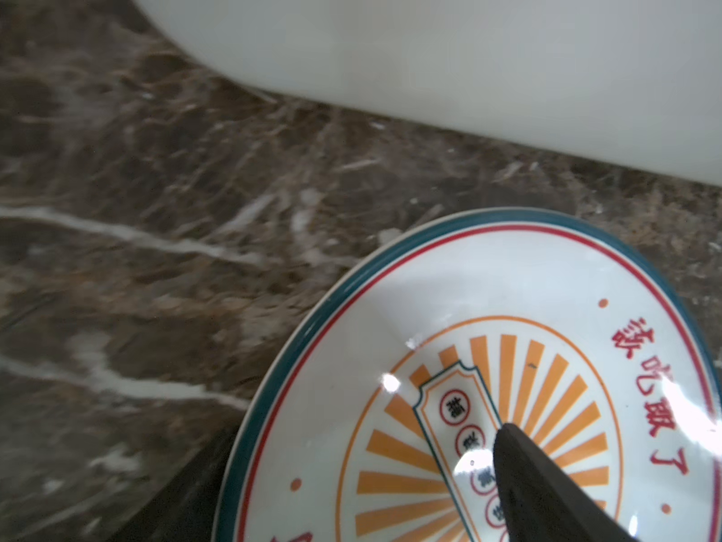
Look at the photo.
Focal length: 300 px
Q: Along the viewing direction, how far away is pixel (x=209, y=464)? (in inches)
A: 3.0
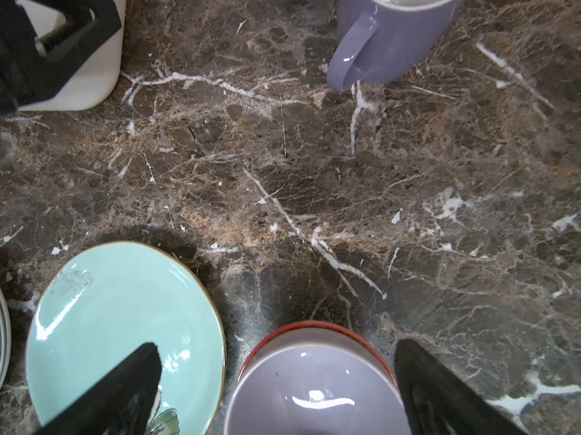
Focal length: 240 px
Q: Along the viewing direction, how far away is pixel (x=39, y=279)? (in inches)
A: 9.8
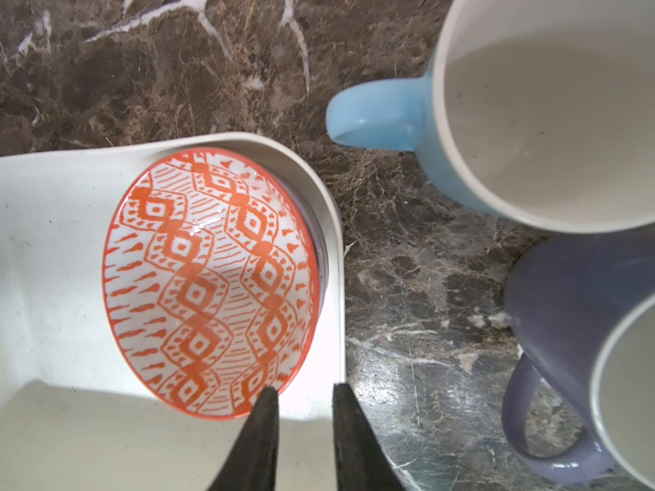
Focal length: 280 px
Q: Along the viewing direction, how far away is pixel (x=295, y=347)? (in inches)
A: 5.3
